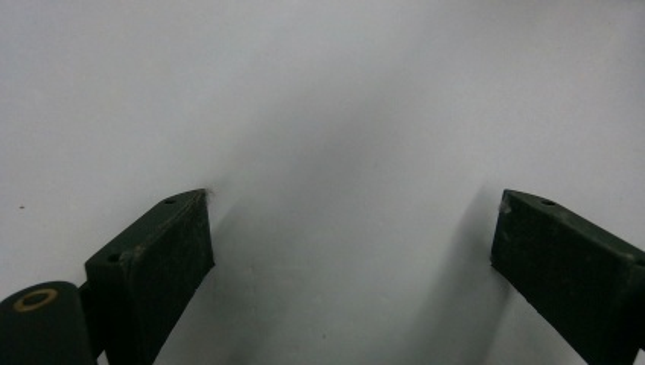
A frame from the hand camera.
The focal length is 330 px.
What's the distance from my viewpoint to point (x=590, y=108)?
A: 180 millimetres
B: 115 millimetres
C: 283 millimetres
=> B
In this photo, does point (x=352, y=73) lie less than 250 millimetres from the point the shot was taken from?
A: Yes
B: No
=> A
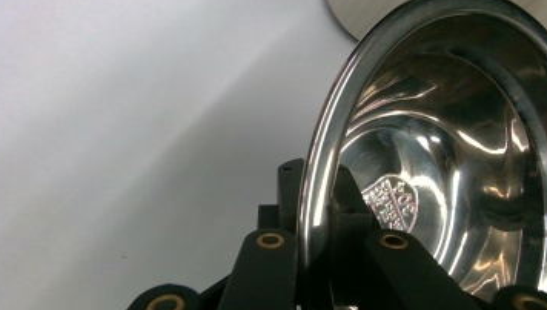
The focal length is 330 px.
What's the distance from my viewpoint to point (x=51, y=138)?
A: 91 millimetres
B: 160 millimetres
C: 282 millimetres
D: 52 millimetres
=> B
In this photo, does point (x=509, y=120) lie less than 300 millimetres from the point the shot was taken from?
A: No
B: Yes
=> B
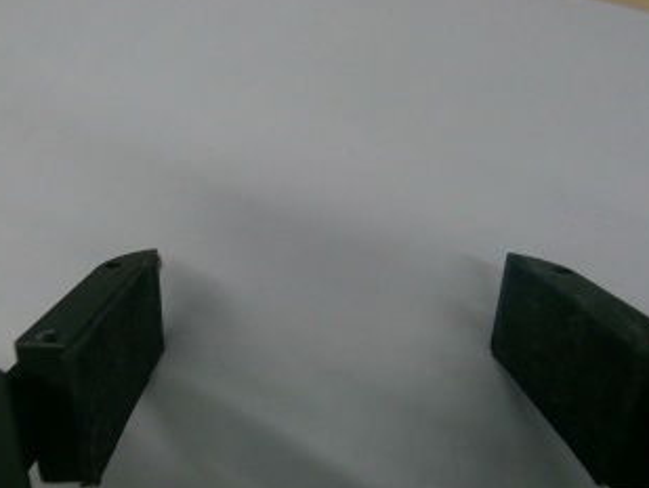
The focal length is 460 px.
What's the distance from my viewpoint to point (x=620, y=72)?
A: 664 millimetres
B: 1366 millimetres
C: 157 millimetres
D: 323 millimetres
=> C
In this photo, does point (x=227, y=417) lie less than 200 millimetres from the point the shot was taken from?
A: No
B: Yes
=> B
